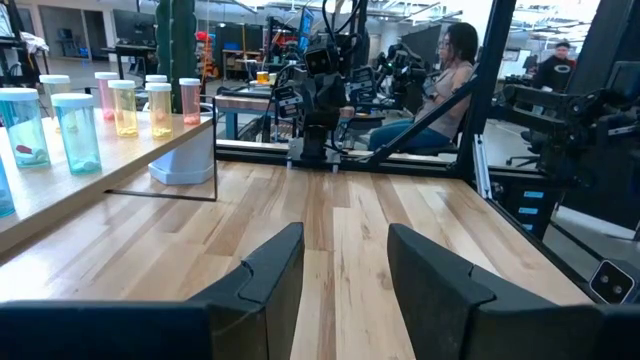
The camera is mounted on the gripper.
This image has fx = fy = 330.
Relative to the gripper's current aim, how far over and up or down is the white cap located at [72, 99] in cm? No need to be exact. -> left by 20 cm; up by 3 cm
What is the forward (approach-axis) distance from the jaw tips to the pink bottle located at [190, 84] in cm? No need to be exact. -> 36 cm
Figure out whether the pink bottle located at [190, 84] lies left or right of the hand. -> left
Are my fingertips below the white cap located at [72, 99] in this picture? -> yes
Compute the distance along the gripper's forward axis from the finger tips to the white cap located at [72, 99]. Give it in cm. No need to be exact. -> 15 cm
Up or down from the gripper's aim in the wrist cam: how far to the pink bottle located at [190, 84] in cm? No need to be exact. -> up by 3 cm
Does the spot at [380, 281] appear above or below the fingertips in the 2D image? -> below
